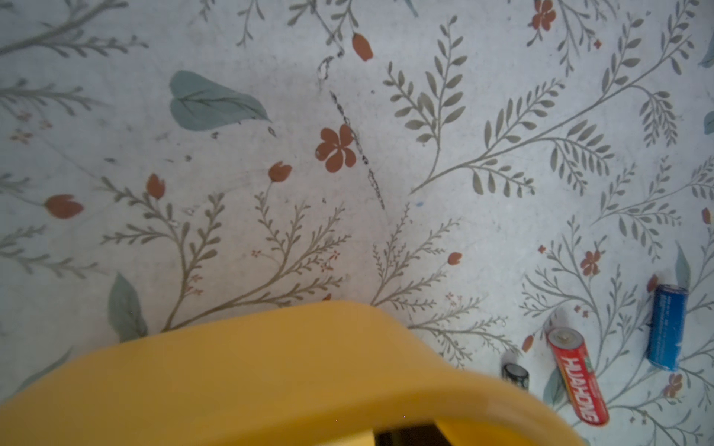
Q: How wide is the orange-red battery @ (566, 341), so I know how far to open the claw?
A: 0.6 inches.
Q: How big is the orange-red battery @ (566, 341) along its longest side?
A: 2.1 inches.
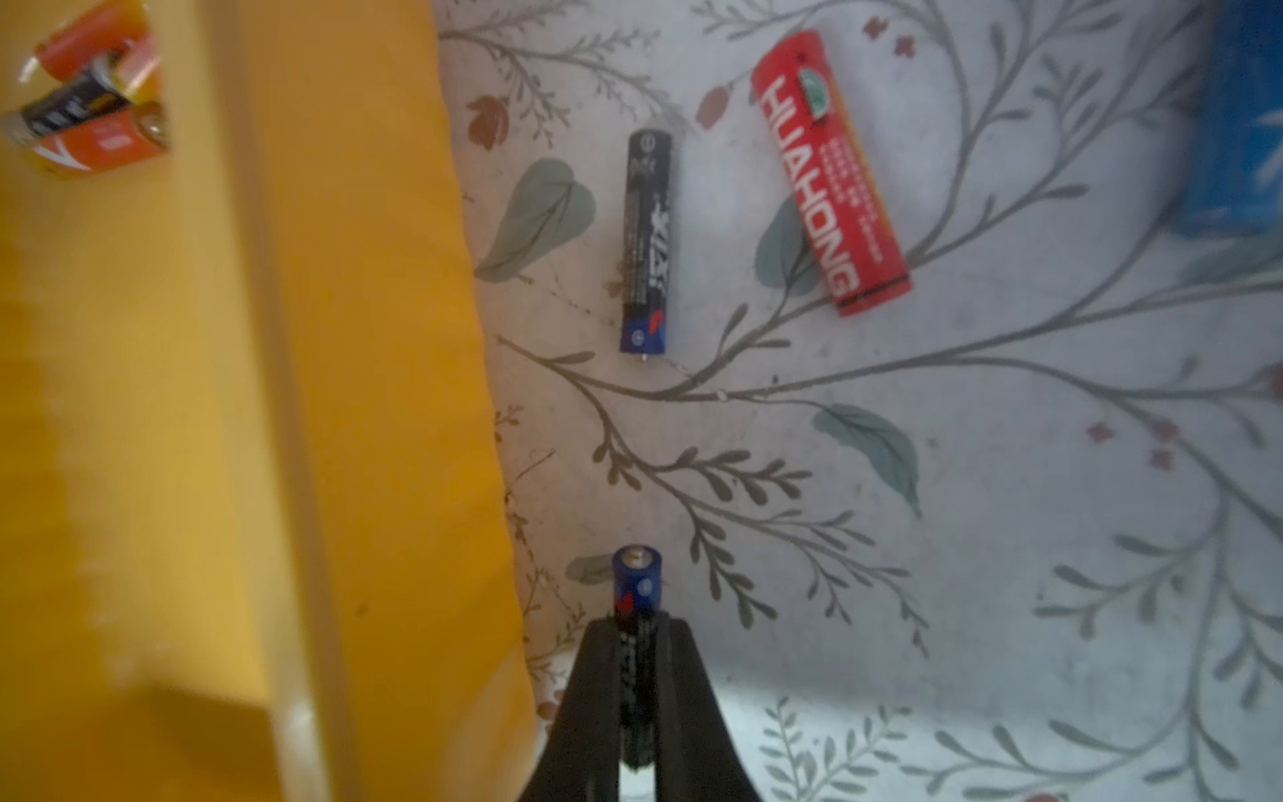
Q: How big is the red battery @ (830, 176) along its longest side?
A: 1.8 inches.
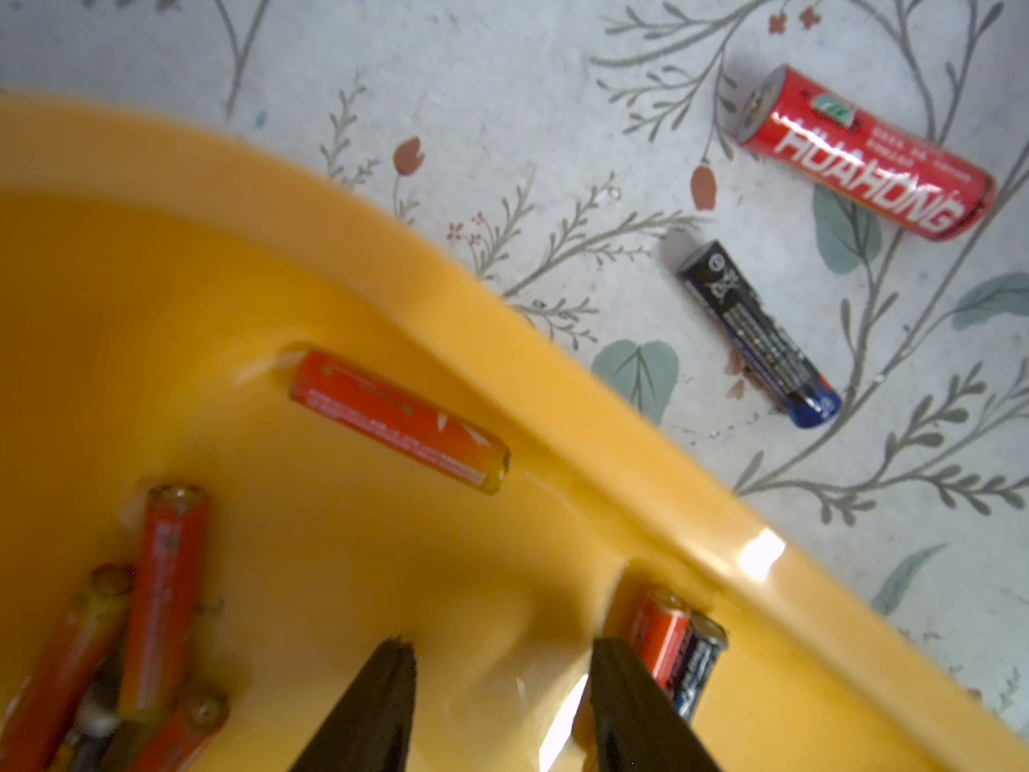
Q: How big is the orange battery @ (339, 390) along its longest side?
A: 1.7 inches.
